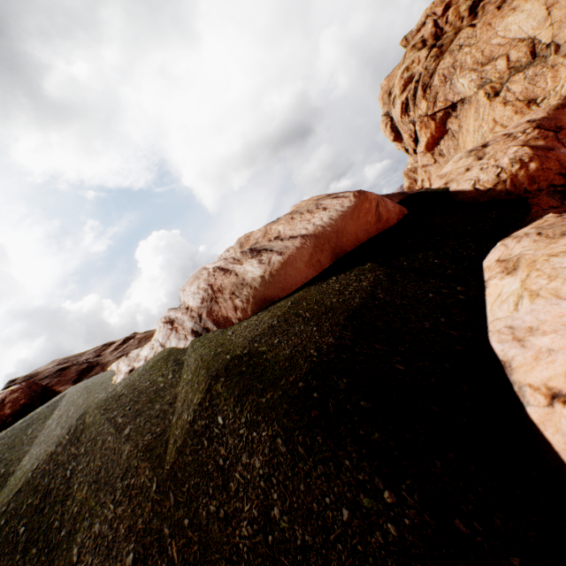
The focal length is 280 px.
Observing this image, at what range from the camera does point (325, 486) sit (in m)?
2.50

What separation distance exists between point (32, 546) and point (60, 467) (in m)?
0.86

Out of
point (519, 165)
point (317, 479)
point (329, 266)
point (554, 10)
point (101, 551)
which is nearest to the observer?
point (317, 479)

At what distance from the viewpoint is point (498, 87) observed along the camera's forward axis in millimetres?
27797

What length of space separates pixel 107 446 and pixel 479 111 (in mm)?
39323

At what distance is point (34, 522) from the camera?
3549 mm

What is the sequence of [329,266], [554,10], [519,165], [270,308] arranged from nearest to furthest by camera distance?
[270,308] → [329,266] → [519,165] → [554,10]

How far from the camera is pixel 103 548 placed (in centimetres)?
294

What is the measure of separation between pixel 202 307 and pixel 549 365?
5256 mm

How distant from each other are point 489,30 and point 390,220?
37347 millimetres

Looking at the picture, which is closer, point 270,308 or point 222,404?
point 222,404

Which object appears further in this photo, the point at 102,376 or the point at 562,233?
the point at 102,376

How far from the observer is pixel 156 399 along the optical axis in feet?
14.1

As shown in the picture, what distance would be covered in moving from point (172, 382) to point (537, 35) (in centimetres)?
4071

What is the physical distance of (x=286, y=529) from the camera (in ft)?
7.91

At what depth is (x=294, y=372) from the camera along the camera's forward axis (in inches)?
137

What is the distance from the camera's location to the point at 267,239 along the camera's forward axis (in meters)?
7.19

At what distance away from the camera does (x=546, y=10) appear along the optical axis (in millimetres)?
25312

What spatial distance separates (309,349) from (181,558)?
7.79 feet

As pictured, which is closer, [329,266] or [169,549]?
[169,549]

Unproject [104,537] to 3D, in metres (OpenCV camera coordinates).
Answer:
(-1.90, 2.71, 3.02)

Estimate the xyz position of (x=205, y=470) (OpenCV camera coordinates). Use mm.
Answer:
(-821, 1985, 3004)

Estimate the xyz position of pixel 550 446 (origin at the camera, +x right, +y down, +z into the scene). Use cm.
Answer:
(232, 141, 245)
